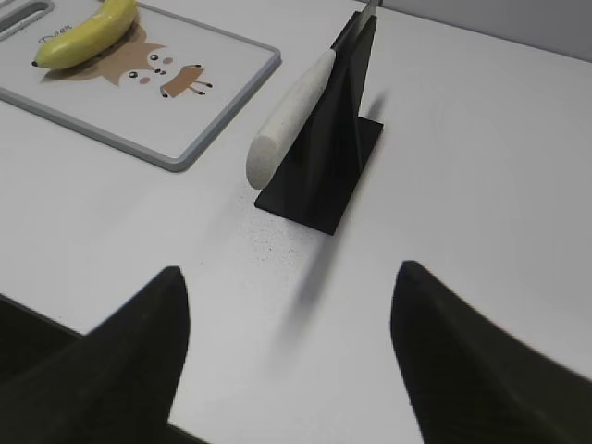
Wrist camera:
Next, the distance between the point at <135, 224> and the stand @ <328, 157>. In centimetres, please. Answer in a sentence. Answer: From the point at <135, 224> to the stand @ <328, 157> it is 18.0 cm.
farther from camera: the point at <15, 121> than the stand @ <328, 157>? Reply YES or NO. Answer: YES
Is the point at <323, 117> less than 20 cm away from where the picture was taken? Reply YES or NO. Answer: NO
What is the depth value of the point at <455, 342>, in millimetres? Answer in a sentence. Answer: The point at <455, 342> has a depth from the camera of 82 mm.
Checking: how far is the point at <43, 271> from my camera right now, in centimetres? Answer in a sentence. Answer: The distance between the lens and the point at <43, 271> is 36.5 cm.
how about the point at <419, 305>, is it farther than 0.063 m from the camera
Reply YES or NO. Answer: YES
